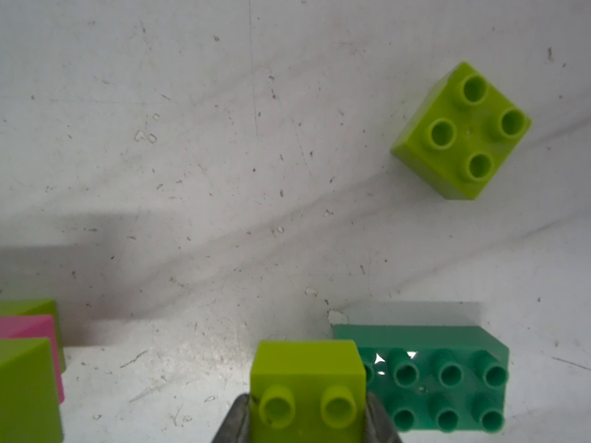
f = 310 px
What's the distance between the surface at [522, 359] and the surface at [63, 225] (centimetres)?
Around 20 cm, point to point.
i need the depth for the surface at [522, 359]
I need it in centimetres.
Somewhere near 12 cm.
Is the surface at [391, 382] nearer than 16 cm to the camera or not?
Yes.
